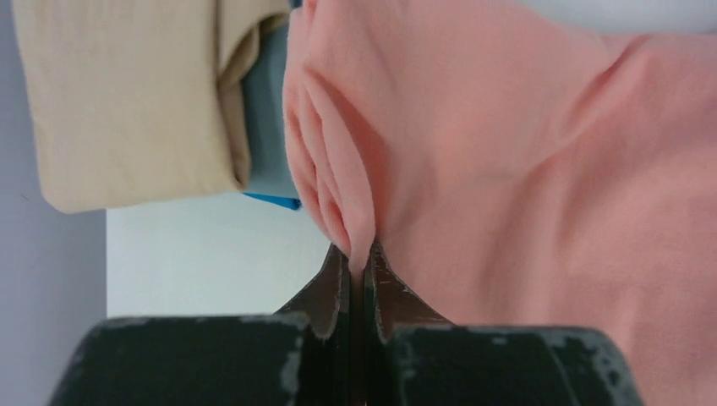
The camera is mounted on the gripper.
In this photo, of the surface at (341, 43) and the surface at (4, 227), the one closer to the camera is the surface at (341, 43).
Relative to the camera, the surface at (46, 40) is deeper than the surface at (664, 280) by 5 inches.
The Euclidean distance from the surface at (46, 40) to the blue t-shirt at (265, 127) measures 9 inches.
Of the surface at (33, 341) and the blue t-shirt at (265, 127), the lower depth value goes to the blue t-shirt at (265, 127).
Of the surface at (440, 68) and the surface at (262, 54), the one nearer the lens is the surface at (440, 68).
